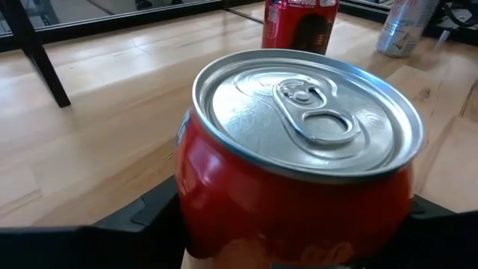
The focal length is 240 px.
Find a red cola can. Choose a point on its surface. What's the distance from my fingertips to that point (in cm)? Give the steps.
Where the fingertips would meet: pixel (262, 178), depth ≈ 11.0 cm
Red cola can: pixel (301, 131), depth ≈ 6.3 cm
Ahead = object depth − fingertip depth = 6.3 − 11.0 = -4.7 cm
Right of the fingertips ≈ 0.6 cm
Down from the fingertips ≈ -2.0 cm
Distance = √(ahead² + right² + down²) = √((-4.7)² + 0.6² + (-2.0)²) = 5.1 cm
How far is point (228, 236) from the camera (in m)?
0.061
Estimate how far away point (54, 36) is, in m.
0.384
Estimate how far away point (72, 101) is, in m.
0.268
